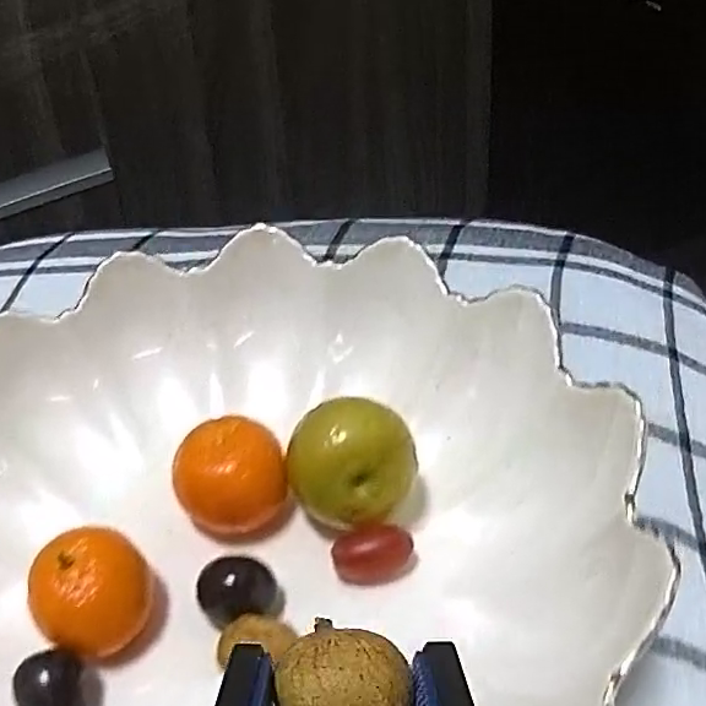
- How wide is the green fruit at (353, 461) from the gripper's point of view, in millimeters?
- I'd put it at 45 mm.
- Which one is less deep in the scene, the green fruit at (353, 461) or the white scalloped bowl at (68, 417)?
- The green fruit, it seems.
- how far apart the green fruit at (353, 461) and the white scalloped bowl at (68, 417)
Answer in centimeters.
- Around 13.3 cm.
